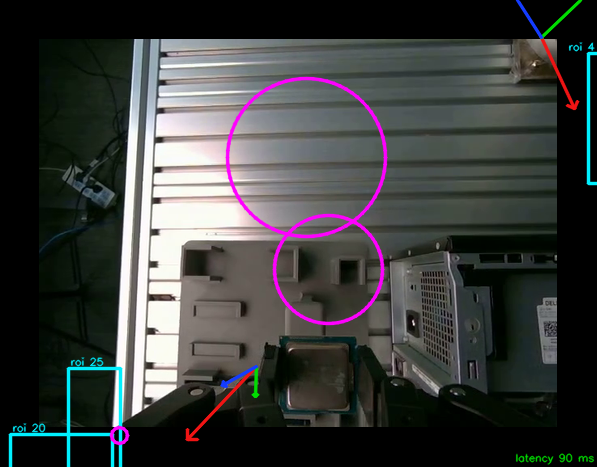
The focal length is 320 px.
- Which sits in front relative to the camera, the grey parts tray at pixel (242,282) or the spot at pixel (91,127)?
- The grey parts tray at pixel (242,282).
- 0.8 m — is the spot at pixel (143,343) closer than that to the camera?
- Yes.
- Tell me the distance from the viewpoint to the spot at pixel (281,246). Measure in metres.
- About 0.341 m.
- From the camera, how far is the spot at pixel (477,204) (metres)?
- About 0.379 m.
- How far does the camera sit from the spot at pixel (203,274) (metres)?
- About 0.377 m.
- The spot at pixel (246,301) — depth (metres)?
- About 0.371 m.
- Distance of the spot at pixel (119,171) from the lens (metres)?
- About 1.297 m.
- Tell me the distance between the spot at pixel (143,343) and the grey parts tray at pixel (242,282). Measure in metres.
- About 0.141 m.
